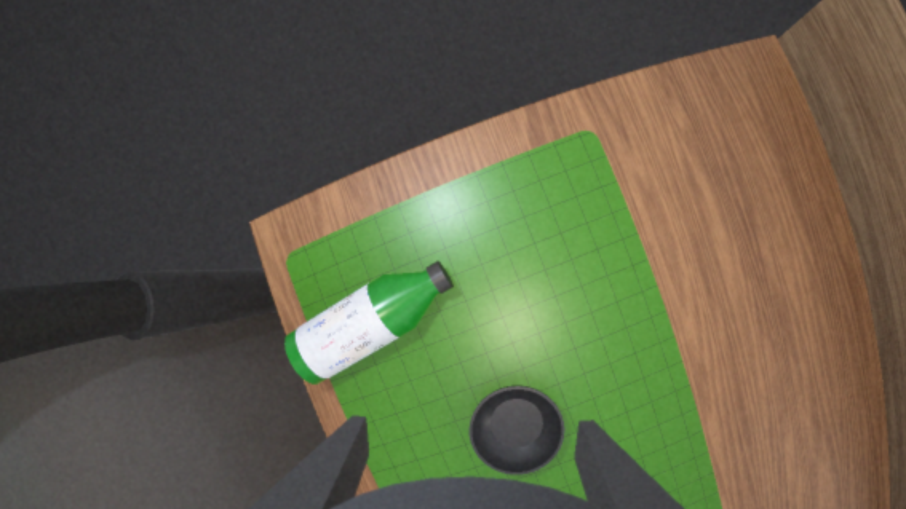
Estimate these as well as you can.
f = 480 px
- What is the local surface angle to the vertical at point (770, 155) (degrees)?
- 90 degrees.
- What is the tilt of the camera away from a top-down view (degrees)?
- 7 degrees.
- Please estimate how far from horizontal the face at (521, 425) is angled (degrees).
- 0 degrees.
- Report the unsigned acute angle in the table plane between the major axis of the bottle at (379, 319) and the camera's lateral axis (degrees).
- 30 degrees.
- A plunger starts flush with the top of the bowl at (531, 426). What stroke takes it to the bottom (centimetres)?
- 2.6 centimeters.
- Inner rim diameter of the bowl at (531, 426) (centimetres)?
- 9.0 centimeters.
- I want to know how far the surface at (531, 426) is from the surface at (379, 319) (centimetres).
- 19.6 centimeters.
